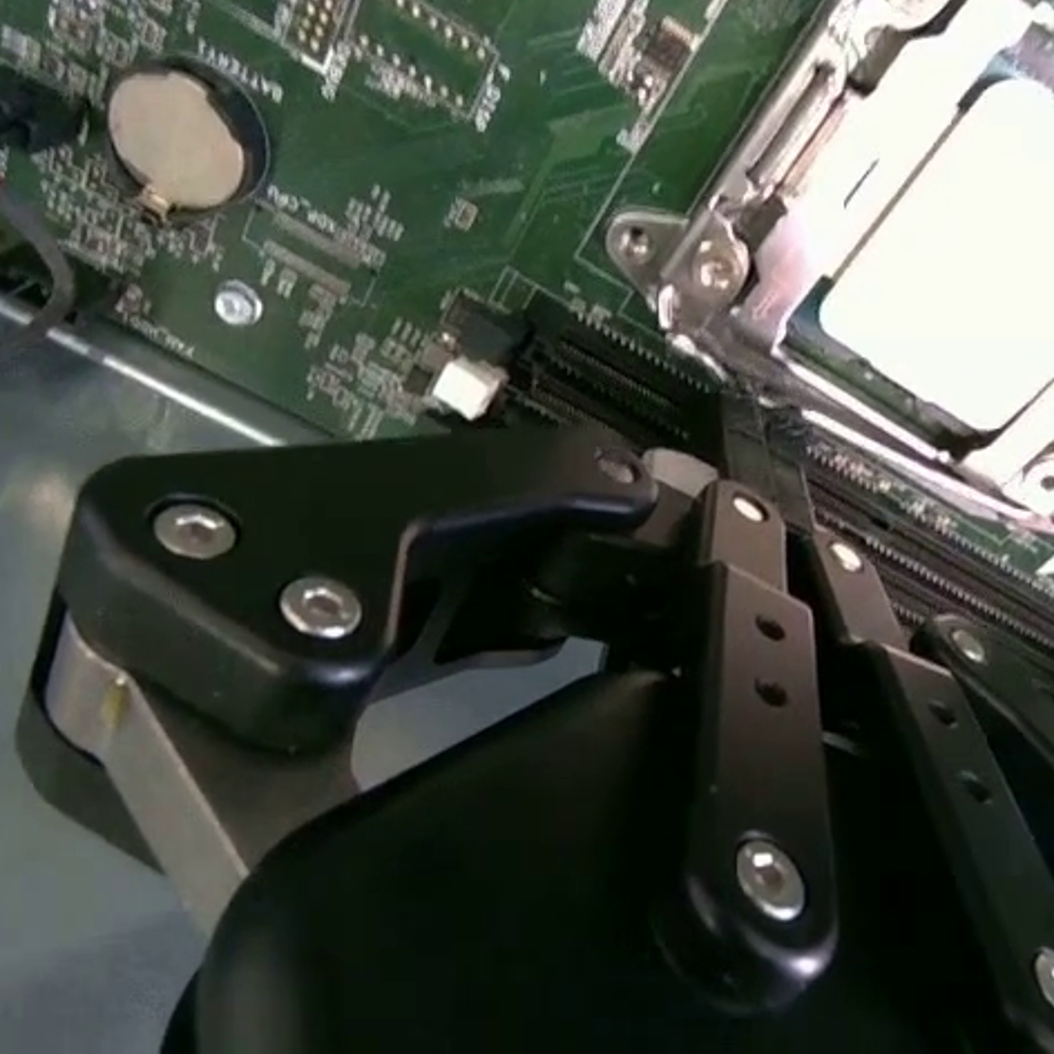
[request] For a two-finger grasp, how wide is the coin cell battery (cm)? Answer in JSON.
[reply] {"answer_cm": 2.3}
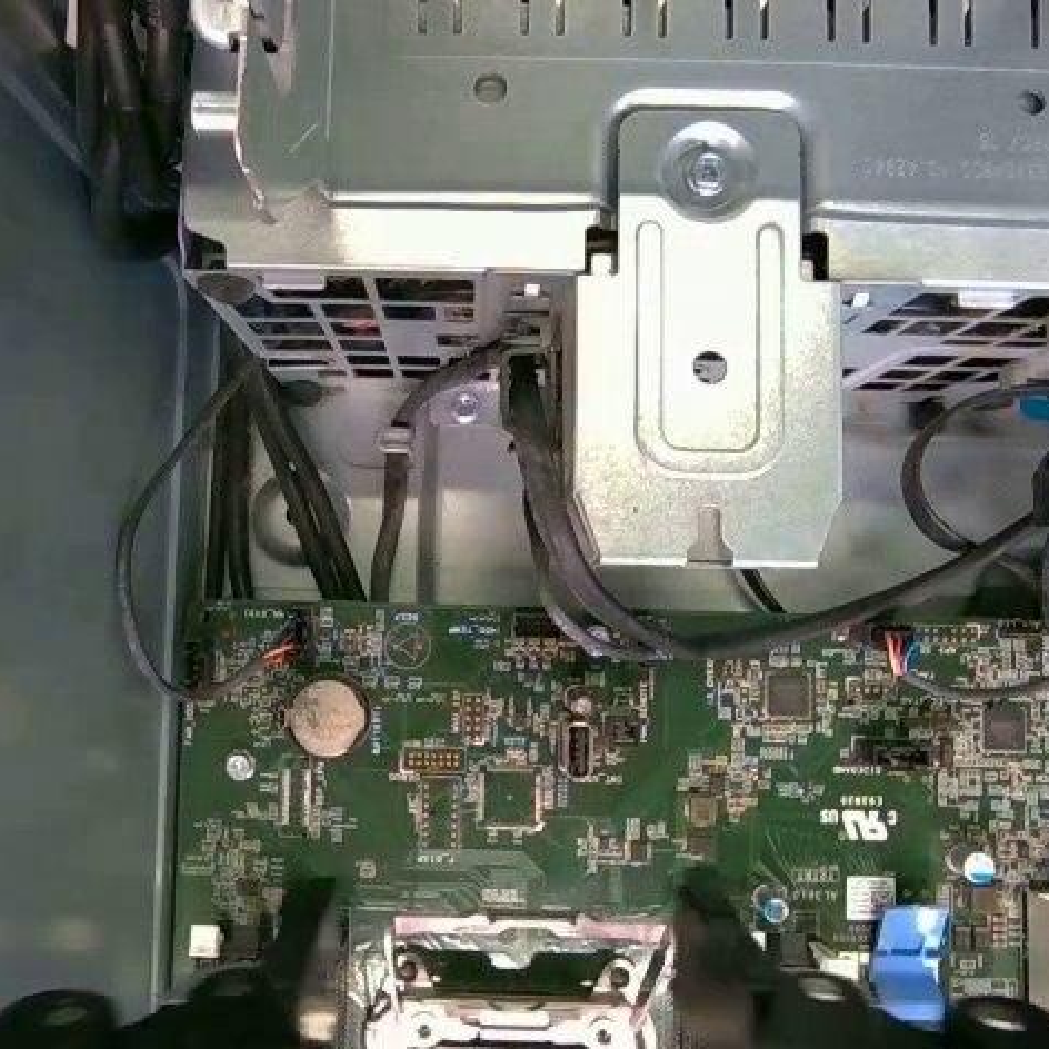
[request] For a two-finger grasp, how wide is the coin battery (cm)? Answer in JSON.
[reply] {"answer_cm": 2.1}
